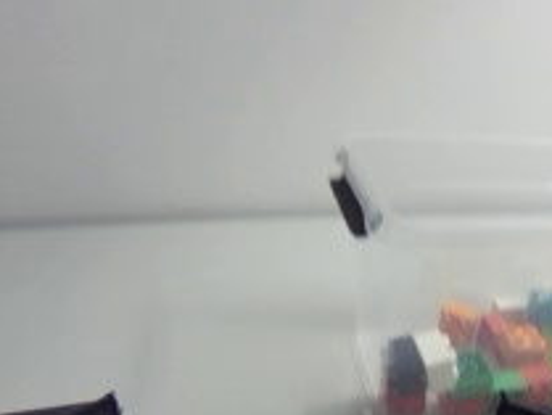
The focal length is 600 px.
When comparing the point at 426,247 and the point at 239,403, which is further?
the point at 239,403

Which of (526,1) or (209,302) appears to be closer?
(209,302)

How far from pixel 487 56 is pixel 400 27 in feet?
0.413

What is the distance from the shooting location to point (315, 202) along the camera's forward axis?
0.789 metres

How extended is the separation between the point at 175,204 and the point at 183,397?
1.171 feet

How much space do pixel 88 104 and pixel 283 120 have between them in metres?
0.244

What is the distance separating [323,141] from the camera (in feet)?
2.489

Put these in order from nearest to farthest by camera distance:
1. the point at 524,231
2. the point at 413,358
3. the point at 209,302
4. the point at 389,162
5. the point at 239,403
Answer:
the point at 524,231 → the point at 413,358 → the point at 239,403 → the point at 389,162 → the point at 209,302

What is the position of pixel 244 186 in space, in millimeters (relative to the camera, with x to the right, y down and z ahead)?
(-41, -27, 771)

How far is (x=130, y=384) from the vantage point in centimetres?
46.8

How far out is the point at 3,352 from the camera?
501 mm

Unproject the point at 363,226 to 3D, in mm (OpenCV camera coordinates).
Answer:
(55, 11, 376)

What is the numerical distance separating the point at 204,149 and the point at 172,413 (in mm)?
386

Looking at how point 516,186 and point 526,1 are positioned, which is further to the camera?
point 526,1

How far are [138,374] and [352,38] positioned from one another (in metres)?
0.463

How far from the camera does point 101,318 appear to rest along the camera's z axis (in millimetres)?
558

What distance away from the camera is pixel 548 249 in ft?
1.123

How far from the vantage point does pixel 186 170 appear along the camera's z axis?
0.755 m

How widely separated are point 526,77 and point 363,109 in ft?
0.764

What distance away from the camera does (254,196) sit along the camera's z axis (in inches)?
30.63

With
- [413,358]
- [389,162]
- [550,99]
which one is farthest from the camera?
[550,99]

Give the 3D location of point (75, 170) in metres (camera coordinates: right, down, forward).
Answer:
(-0.258, -0.050, 0.740)

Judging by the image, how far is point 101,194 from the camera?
0.755 m
